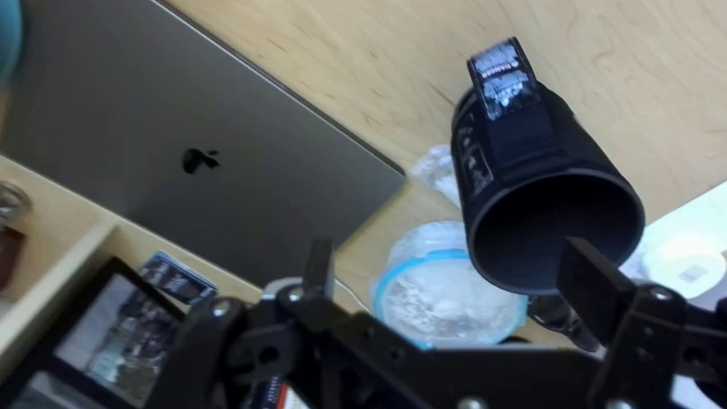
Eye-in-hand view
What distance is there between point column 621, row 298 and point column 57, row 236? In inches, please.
23.7
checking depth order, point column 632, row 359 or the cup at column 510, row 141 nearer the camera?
point column 632, row 359
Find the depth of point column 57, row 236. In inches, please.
20.2
